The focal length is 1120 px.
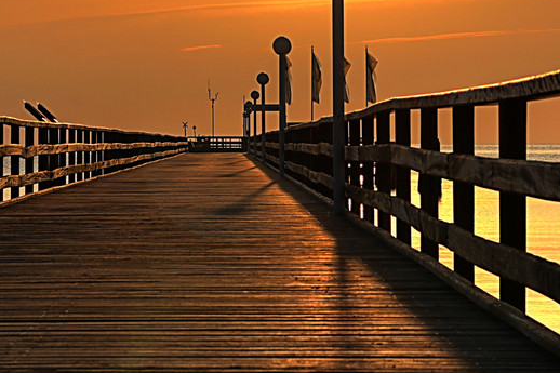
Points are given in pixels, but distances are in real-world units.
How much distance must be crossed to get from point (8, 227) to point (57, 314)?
5216 millimetres

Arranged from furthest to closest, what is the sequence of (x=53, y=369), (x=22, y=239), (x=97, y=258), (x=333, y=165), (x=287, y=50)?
(x=287, y=50) → (x=333, y=165) → (x=22, y=239) → (x=97, y=258) → (x=53, y=369)

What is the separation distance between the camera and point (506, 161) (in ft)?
17.0

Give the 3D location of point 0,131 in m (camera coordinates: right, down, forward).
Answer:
(-3.32, -0.65, 13.21)

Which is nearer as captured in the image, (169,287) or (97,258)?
(169,287)

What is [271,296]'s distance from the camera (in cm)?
622

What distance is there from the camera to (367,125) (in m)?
11.0

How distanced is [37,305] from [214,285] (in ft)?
3.83

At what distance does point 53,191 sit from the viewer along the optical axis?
16.9m

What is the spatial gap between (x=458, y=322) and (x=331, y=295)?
1.01 meters

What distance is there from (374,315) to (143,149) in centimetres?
3098

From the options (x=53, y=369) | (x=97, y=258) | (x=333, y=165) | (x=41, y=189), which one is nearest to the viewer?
(x=53, y=369)

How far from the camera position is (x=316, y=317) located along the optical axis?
18.3 feet

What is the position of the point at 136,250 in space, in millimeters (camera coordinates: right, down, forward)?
(-1095, 487, 8586)

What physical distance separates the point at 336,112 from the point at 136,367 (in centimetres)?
851

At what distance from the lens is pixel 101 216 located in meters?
12.0

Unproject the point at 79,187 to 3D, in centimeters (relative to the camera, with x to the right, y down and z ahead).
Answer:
(-337, 2, 1877)

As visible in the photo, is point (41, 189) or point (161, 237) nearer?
point (161, 237)

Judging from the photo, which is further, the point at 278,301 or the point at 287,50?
the point at 287,50

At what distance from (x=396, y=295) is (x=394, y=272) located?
3.22 feet

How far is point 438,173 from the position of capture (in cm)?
685

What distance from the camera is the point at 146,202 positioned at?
1454cm

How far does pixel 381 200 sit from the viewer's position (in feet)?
30.1
